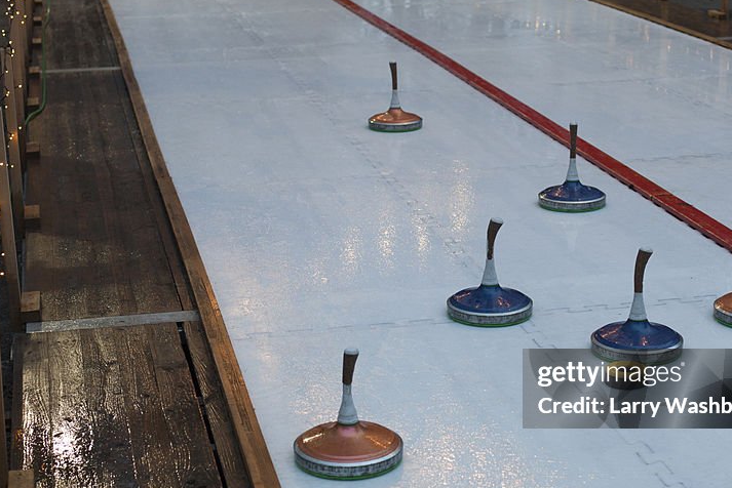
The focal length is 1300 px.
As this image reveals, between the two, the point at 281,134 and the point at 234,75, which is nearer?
the point at 281,134

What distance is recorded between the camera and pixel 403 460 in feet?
15.0

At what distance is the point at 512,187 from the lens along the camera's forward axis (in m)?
7.86

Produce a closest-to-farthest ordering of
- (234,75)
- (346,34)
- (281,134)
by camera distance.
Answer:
(281,134)
(234,75)
(346,34)

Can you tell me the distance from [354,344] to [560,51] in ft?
23.5

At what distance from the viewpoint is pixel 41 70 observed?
11.5 m

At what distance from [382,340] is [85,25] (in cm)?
957

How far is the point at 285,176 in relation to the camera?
8.19m

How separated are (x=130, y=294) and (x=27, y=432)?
4.83 ft

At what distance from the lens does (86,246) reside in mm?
6947

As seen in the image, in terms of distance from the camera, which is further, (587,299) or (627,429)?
(587,299)

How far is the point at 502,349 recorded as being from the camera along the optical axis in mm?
5492

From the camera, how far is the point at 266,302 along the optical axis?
6.11 m

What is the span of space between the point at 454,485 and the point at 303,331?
1.54 m

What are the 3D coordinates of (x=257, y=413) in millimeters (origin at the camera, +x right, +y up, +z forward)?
(-417, -652, 4993)

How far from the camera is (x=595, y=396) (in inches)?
198

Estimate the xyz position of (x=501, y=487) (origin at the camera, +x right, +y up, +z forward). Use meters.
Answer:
(0.46, -0.83, 4.37)

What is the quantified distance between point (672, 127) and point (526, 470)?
5.20 meters

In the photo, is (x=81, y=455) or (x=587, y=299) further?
(x=587, y=299)

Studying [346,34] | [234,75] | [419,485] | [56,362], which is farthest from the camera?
[346,34]

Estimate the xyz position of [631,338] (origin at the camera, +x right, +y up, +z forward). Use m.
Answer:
(1.09, -0.39, 5.28)

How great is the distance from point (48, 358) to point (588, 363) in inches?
89.0

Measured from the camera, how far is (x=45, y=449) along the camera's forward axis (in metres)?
4.70
